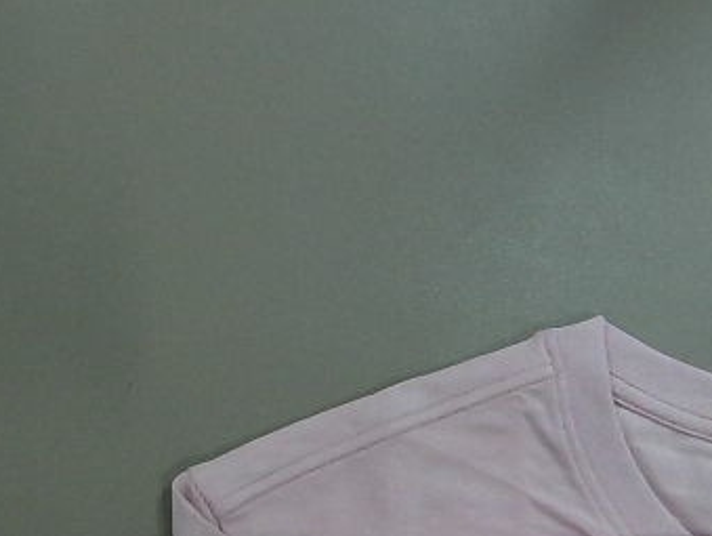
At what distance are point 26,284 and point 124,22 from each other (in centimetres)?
10.2

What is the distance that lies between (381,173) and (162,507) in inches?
5.40

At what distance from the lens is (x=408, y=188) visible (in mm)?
350

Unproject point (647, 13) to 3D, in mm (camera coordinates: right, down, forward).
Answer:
(117, -103, 402)

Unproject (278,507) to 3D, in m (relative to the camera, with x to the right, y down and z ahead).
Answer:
(-0.024, 0.074, 0.303)

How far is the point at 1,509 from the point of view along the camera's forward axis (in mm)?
283

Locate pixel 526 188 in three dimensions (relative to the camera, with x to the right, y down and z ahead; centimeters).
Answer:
(6.2, -2.9, 36.3)

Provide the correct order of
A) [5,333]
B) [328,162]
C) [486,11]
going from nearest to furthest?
[5,333] → [328,162] → [486,11]

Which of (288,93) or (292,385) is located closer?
(292,385)

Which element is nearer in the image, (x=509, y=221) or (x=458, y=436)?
(x=458, y=436)

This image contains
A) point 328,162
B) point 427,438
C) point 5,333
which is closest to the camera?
point 5,333

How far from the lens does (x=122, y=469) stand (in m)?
0.296

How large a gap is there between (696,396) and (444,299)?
0.318 feet

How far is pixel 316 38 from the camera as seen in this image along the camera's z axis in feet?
1.177

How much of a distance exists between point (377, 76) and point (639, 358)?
0.453 ft

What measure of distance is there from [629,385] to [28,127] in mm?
225

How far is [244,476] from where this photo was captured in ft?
0.994

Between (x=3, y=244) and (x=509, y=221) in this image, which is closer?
(x=3, y=244)

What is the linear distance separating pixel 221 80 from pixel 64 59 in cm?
5.5

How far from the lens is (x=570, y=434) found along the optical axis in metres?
0.338

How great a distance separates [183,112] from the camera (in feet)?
1.103

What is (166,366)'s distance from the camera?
309mm

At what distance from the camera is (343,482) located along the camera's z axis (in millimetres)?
311
